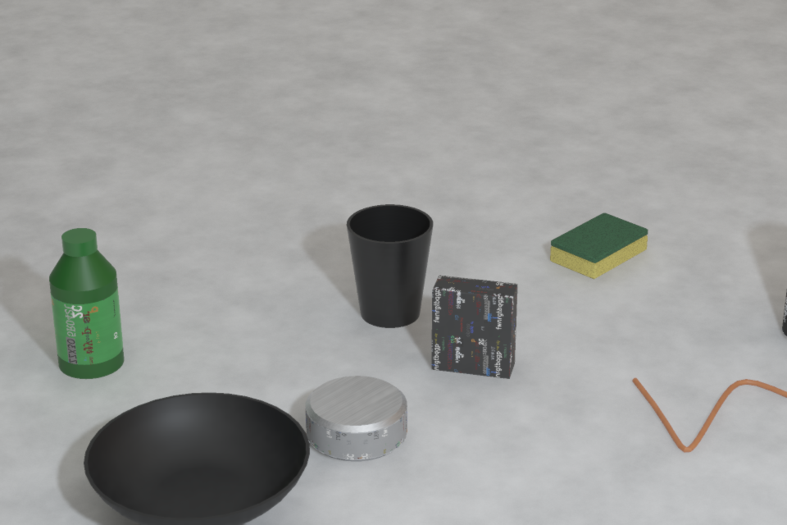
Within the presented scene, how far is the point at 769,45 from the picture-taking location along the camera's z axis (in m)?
2.251

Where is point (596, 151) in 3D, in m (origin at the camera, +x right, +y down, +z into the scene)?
(0.231, -0.127, 1.956)

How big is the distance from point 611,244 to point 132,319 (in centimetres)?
47.4

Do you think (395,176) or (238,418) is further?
(395,176)

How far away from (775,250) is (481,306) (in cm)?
39.9

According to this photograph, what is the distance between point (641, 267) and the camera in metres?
1.710

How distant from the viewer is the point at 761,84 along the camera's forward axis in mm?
2133

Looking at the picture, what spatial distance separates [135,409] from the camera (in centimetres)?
140.4

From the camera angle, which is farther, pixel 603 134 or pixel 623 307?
pixel 603 134

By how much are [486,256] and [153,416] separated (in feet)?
1.480

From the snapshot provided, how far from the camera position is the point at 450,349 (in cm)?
152.4

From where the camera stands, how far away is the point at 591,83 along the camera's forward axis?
7.012 ft

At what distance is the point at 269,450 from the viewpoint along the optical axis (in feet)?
4.581

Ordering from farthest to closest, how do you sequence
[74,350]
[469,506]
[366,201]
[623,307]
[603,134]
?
[603,134], [366,201], [623,307], [74,350], [469,506]

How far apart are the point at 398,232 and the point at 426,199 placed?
226mm

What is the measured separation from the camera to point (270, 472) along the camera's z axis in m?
1.381

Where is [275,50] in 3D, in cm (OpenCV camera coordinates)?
(-15.4, -27.7, 224.0)

